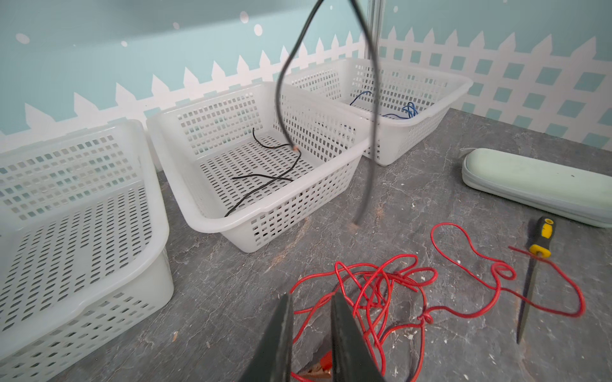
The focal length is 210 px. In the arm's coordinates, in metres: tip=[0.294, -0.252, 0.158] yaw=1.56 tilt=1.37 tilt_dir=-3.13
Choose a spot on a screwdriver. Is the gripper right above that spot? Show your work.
Screwdriver: at (540, 239)
Going straight down, the gripper lands: below the picture
Gap right in the picture ≈ 0.277 m
Gap up in the picture ≈ 0.121 m
Picture right, in the arm's axes = (cos(yaw), sin(yaw)) = (cos(1.56), sin(1.56)) = (0.011, 1.000)
Picture up, in the arm's axes = (-sin(yaw), cos(yaw)) = (-1.000, 0.011)
Move = gap right * picture right + gap up * picture up = 0.277 * (0.011, 1.000) + 0.121 * (-1.000, 0.011) = (-0.118, 0.278) m
New position = tip + move = (0.294, -0.252) + (-0.118, 0.278) = (0.176, 0.026) m
Distance to move = sqrt((-0.118)^2 + 0.278^2) = 0.302 m
Lined up (within 0.02 m)? 0.302 >= 0.02, so no
